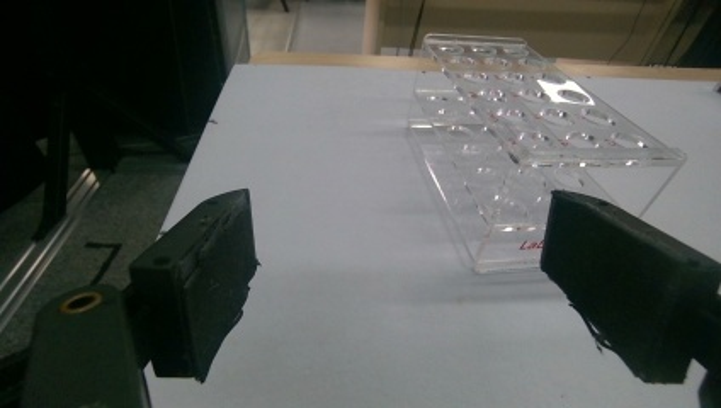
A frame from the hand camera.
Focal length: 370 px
Question: Looking at this photo, what's the depth of point <238, 267>? Reply in plain English.
Answer: Roughly 85 mm.

Question: When you look at this picture and think about how far things are from the camera, which would you say is nearer, point <347, 175> or point <623, 262>? Reply in plain English.
Answer: The nearer one is point <623, 262>.

Question: how far point <623, 262> from point <238, 267>
Reply in plain English.
Answer: Best guess: 83 mm.

